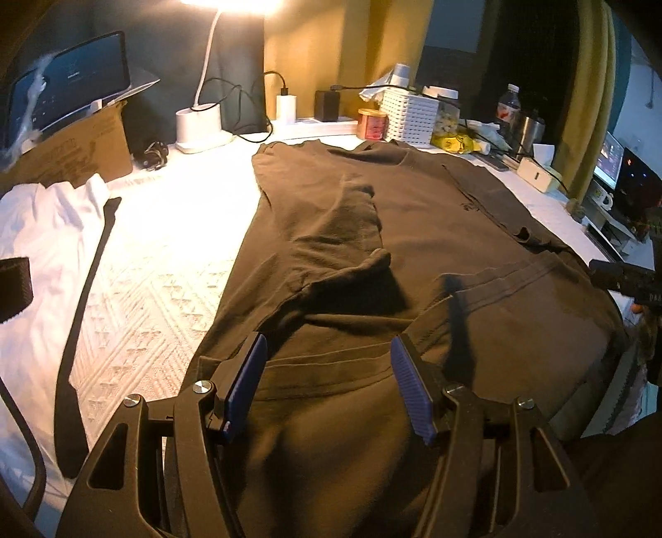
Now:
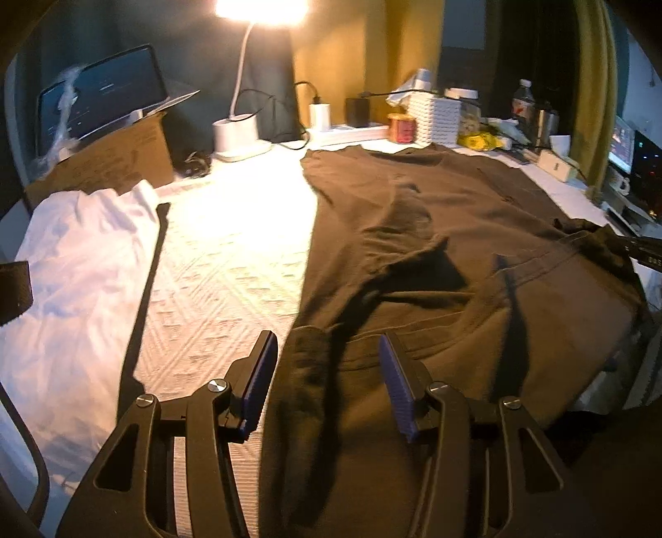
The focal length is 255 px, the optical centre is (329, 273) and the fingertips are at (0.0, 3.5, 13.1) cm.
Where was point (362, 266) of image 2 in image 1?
[286, 282]
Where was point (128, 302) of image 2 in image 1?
[66, 306]
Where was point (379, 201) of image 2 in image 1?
[324, 205]
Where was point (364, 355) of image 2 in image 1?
[272, 386]
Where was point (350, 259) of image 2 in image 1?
[275, 273]
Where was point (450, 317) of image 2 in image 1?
[380, 348]
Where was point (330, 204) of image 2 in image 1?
[269, 206]
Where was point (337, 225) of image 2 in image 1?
[271, 232]
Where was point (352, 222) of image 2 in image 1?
[288, 229]
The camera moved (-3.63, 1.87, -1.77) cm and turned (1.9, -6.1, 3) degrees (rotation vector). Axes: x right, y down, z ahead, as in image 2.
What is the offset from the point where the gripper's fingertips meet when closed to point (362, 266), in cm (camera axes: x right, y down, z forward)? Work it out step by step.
In image 1: (286, 282)
Lens distortion: small
Corrected for the turn = (286, 282) rotated by (-1.9, 6.1, -3) degrees = (314, 292)
Disparity in x = 314 - 362 = -48 px
Pixels from centre = 314 - 329 = -15 px
Depth = (focal length × move right - pixels from centre × move ahead) / disparity = (255 × (-3.63) - (-15) × (-1.77)) / (-48) = (-925.65 - 26.55) / (-48) = -952.2 / (-48) = 19.8 cm
Right of the camera = (x - centre x) × depth / focal length = (362 - 329) × 19.8 / 255 = 2.6 cm
Down from the camera = (y - centre y) × depth / focal length = (266 - 273) × 19.8 / 255 = -0.5 cm
Offset = (right, down, depth) - fingertips = (2.6, -0.5, 19.8) - (0.0, 3.5, 13.1) = (2.6, -4.0, 6.7) cm
Between the fingers? no
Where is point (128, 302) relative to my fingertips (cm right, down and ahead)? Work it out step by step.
In image 1: (66, 306)
Lens distortion: too large to triangulate
Depth by eye ≈ 16.4 cm
Right of the camera ≈ -16.9 cm
Down from the camera ≈ 2.4 cm
Offset = (right, down, depth) - fingertips = (-16.9, 2.4, 16.4) - (0.0, 3.5, 13.1) = (-16.9, -1.1, 3.3) cm
Between the fingers? no
